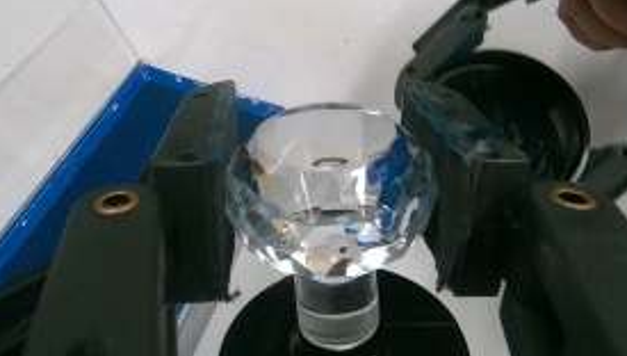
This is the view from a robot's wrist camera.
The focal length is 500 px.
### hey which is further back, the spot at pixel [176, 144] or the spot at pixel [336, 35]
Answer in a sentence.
In this photo, of the spot at pixel [176, 144] and the spot at pixel [336, 35], the more distant one is the spot at pixel [336, 35].

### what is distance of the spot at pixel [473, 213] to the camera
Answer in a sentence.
In camera coordinates, the spot at pixel [473, 213] has a depth of 0.083 meters.

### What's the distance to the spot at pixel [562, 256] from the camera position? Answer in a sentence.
Relative to the camera, the spot at pixel [562, 256] sits at a depth of 0.068 meters.

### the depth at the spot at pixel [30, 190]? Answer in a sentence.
Seen from the camera, the spot at pixel [30, 190] lies at a depth of 0.230 meters.

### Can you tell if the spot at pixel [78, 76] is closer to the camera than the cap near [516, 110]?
No

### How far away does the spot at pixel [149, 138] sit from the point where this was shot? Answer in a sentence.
The z-distance from the camera to the spot at pixel [149, 138] is 0.233 meters.

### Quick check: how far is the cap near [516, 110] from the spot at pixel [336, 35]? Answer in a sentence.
A straight line from the cap near [516, 110] to the spot at pixel [336, 35] would be 0.170 meters long.

